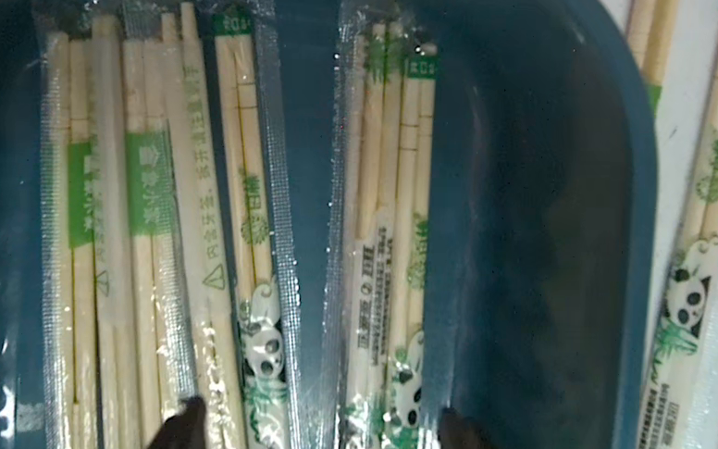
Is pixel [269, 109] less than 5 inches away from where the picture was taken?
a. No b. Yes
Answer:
a
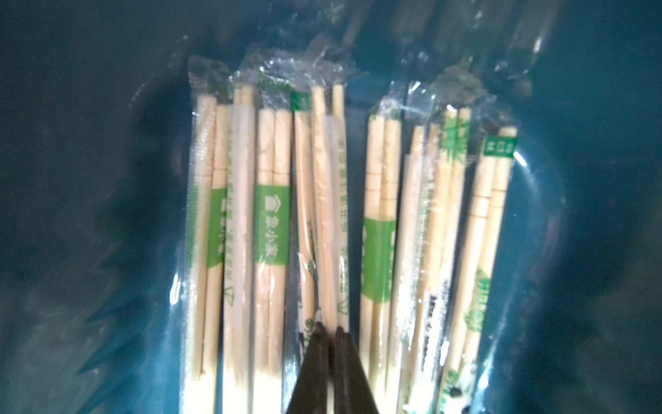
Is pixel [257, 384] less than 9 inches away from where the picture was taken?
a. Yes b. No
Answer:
a
